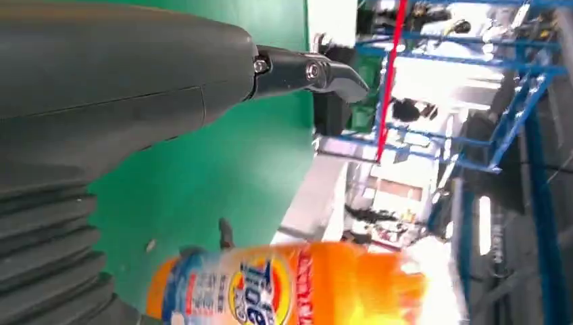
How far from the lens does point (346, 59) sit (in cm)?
90.0

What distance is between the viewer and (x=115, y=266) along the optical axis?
0.373m

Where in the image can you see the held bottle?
(291, 287)
